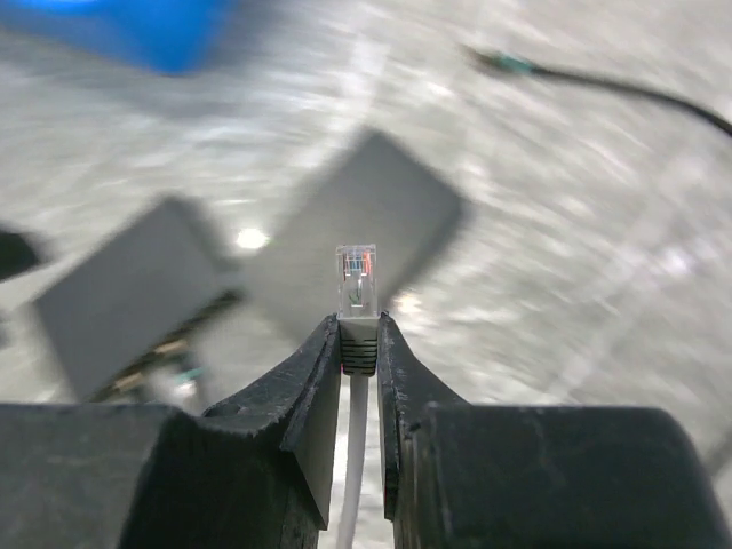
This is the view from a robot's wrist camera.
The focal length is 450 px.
Going by depth from the camera, is point [691, 421] the nearer one relative to point [580, 64]? Return JSON.
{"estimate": true}

How far from the camera would you say point [531, 257] is? Measure in mm. Roughly is fine. Return JSON.
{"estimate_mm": 322}

Is point [566, 100] or is point [53, 211] the farther one from the camera? Return JSON.
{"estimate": "point [53, 211]"}

Depth of point [220, 112] from the viewer? Measure in mm. Roughly is fine. Return JSON.
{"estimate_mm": 394}

